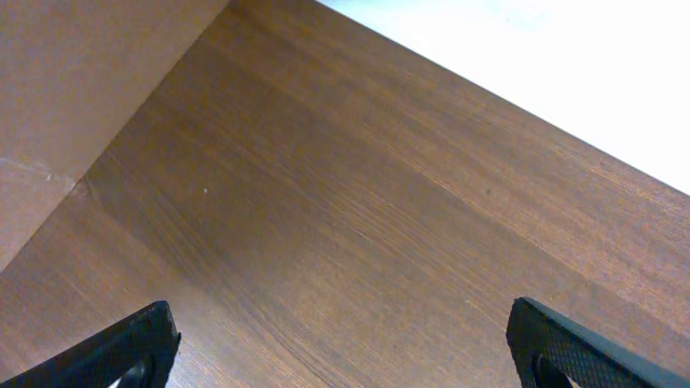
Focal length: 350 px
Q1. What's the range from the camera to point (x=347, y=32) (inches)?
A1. 20.1 in

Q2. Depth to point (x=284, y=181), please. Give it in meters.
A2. 0.463 m

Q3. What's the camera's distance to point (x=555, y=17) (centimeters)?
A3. 42.5 cm

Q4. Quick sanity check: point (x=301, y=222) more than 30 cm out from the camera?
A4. yes

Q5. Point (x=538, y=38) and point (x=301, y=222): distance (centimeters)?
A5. 37.3 cm

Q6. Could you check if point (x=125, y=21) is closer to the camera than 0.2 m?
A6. no

